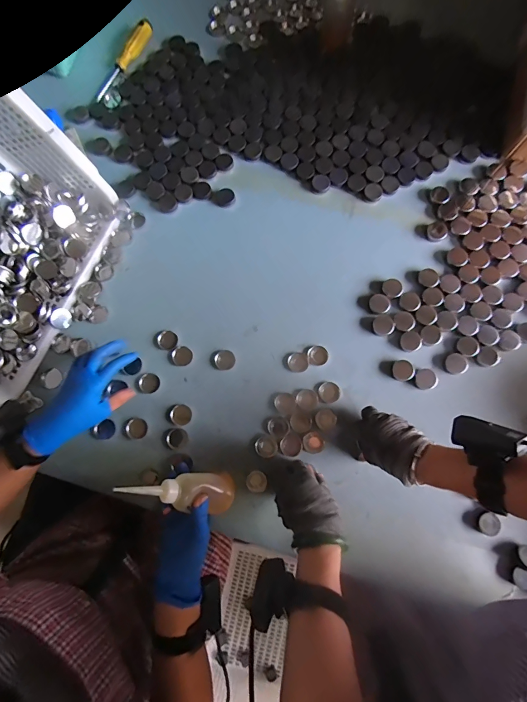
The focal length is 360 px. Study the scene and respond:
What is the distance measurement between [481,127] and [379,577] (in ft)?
2.602

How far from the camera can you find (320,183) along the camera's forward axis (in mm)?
657

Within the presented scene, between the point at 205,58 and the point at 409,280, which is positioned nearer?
the point at 409,280

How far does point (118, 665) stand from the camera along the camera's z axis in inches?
16.57

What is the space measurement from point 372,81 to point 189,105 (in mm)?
360

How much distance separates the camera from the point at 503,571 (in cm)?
52.6

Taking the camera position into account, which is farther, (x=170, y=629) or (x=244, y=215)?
(x=244, y=215)

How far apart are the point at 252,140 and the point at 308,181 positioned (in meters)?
0.139

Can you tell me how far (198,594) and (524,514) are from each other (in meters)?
0.404

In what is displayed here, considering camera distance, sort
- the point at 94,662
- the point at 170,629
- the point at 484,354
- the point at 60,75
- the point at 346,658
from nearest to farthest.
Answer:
the point at 346,658, the point at 94,662, the point at 170,629, the point at 484,354, the point at 60,75

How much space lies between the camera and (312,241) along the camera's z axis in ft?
2.125

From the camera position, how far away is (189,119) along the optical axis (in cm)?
69.5

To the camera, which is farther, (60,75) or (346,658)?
(60,75)

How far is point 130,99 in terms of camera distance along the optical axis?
71.1cm

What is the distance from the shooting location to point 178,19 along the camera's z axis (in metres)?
0.752

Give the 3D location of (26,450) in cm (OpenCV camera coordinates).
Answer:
(-33.6, 14.2, 51.1)

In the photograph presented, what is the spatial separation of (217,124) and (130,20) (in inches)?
12.48

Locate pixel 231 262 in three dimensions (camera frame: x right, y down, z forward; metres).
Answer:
(-0.057, -0.157, 0.633)

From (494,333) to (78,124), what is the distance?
2.837 ft

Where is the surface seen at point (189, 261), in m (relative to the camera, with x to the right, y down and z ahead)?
(-0.131, -0.160, 0.640)

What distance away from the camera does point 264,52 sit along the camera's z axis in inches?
28.65

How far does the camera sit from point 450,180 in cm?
66.4

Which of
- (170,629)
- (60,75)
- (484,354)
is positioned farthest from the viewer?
(60,75)
